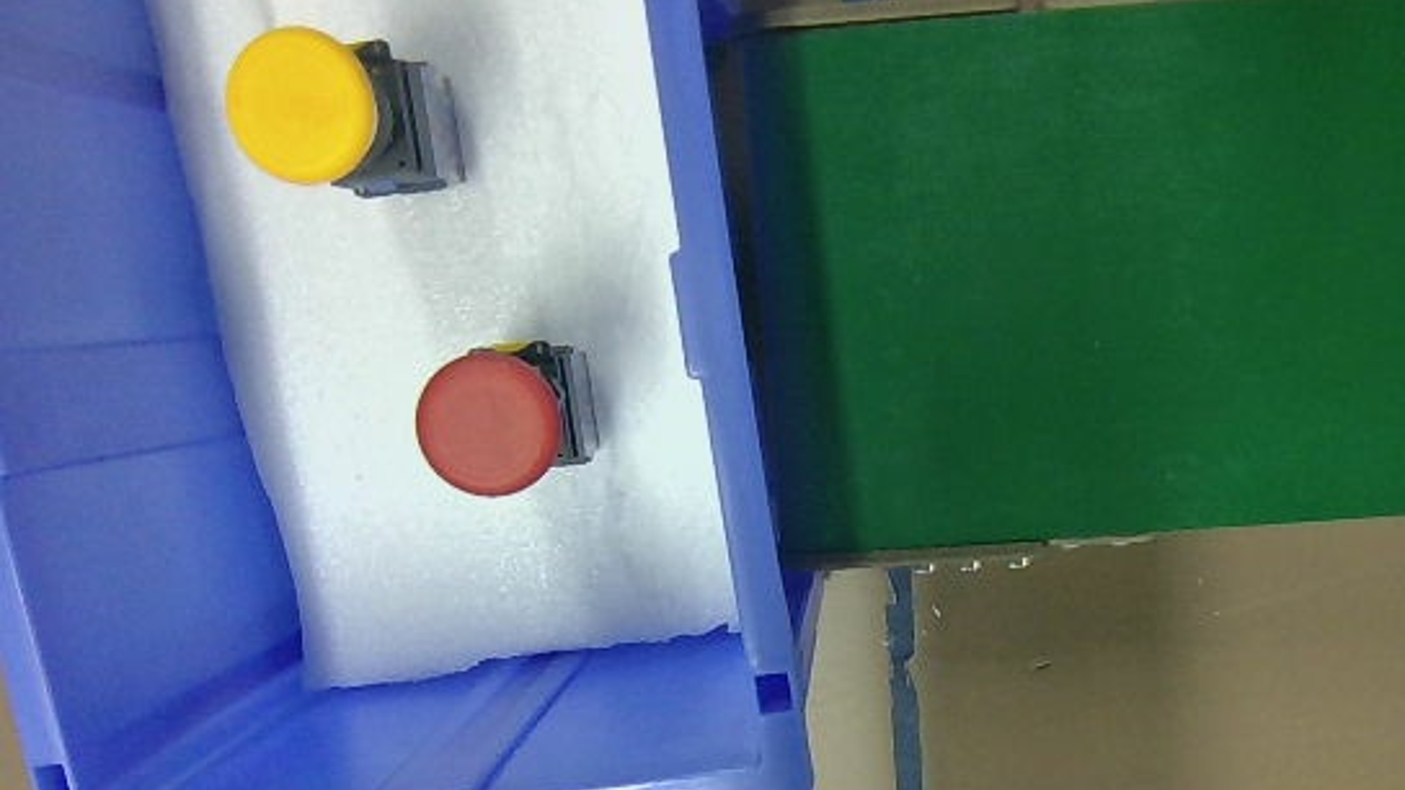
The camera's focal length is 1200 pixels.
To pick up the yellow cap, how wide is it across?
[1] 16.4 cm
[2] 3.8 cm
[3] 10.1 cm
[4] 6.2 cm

[2]

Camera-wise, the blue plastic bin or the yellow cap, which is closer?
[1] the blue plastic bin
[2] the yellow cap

[2]

